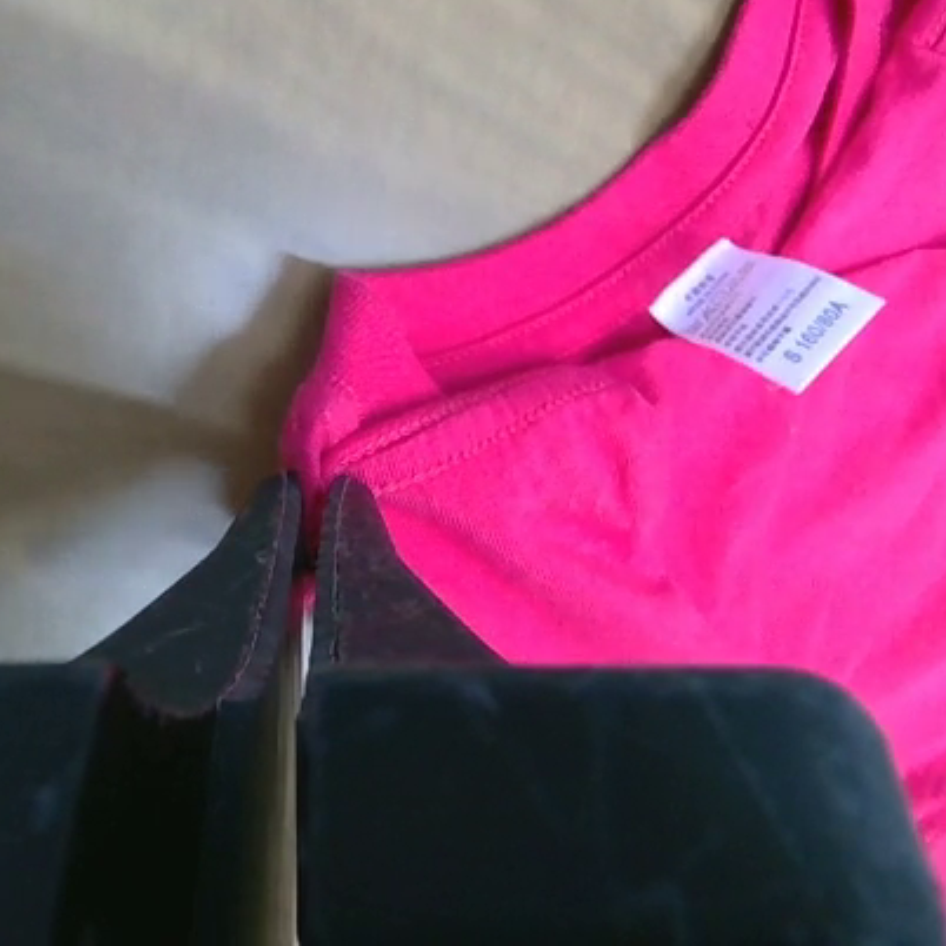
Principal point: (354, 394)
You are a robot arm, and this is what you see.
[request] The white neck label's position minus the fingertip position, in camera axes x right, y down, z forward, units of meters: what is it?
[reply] [0.092, -0.033, 0.042]
